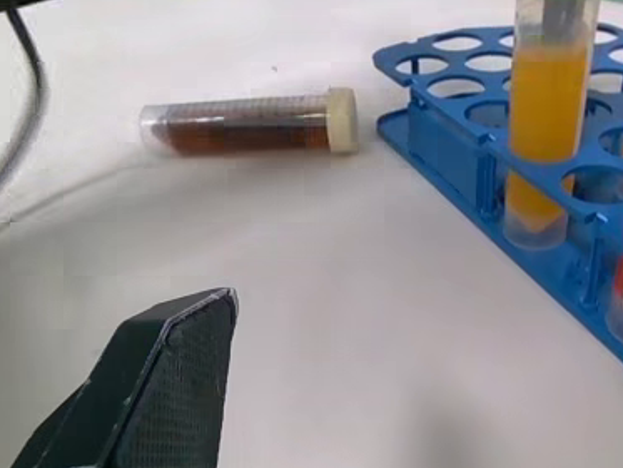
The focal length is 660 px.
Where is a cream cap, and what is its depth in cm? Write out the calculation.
Pixel: (341, 121)
Opposite edges: (338, 87), (344, 152)
Apparent span = √((344 - 338)² + (152 - 87)²) = 65 px
Actual span ≈ 3.4 cm
Distance = focal length × actual span / apparent span = 660 × 3.4 / 65 = 34.5 cm
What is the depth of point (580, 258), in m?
0.26
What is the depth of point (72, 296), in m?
0.27
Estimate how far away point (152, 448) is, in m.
0.07
